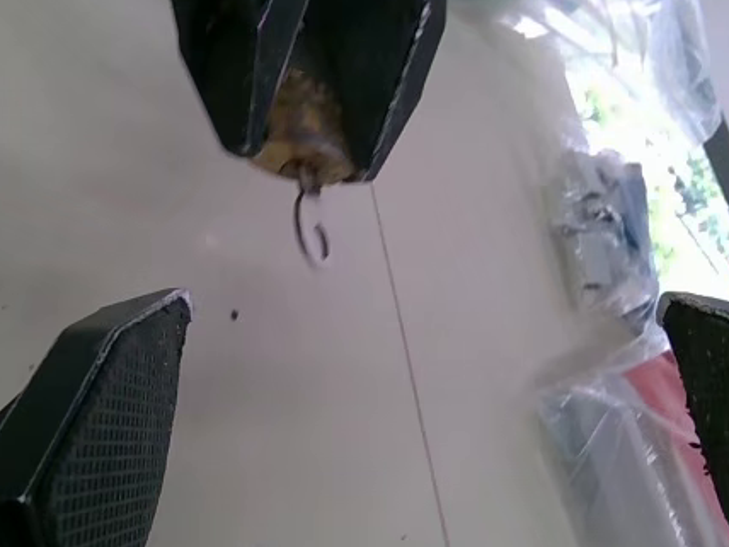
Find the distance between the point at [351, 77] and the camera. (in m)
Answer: 0.112m.
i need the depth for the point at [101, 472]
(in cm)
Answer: 6.6cm.
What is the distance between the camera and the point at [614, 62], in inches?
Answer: 20.5in.
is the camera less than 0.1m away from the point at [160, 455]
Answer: Yes.
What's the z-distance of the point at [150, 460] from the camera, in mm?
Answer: 81mm.
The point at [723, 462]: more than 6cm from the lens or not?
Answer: Yes.
